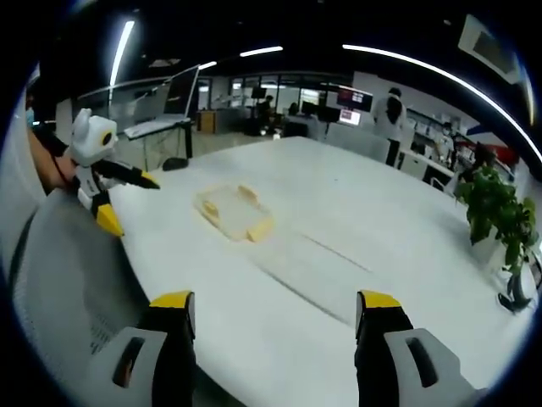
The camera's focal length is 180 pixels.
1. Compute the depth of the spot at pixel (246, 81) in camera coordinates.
The spot at pixel (246, 81) sits about 4.101 m away.
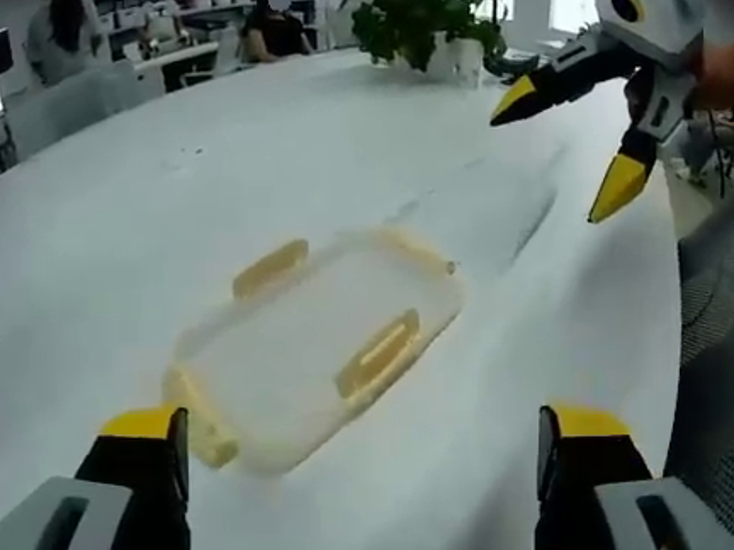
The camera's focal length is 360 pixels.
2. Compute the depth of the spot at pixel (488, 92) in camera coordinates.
The spot at pixel (488, 92) sits about 0.688 m away.
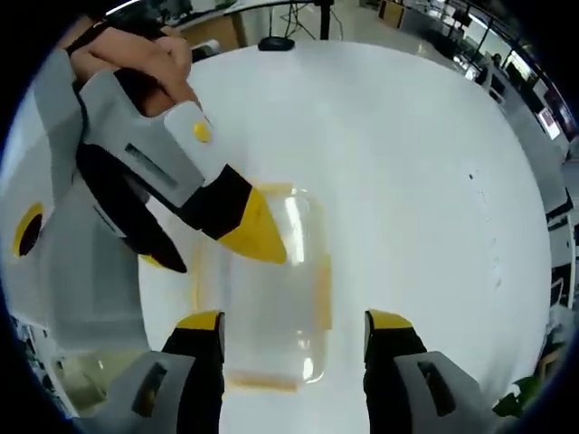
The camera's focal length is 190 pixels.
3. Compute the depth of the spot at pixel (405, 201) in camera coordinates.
The spot at pixel (405, 201) sits about 0.228 m away.
